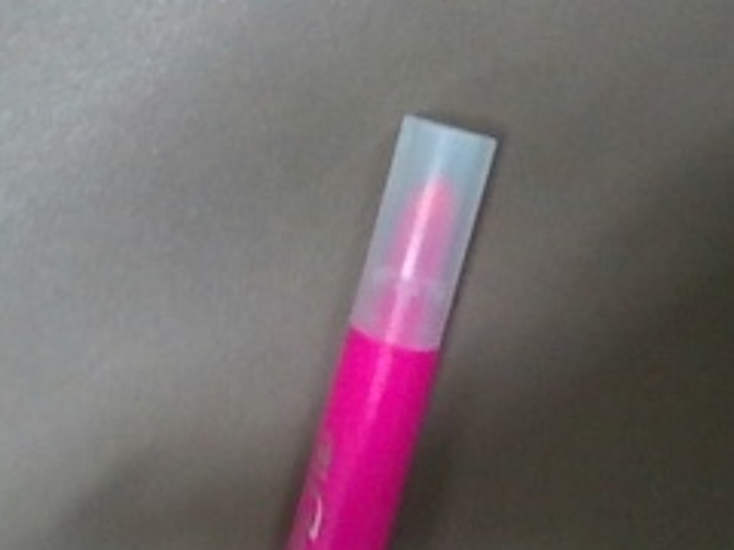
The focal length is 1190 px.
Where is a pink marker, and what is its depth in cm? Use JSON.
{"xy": [353, 524], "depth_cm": 18.8}
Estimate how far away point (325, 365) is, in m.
0.195
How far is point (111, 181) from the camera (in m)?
0.191
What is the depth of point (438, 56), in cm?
19.2
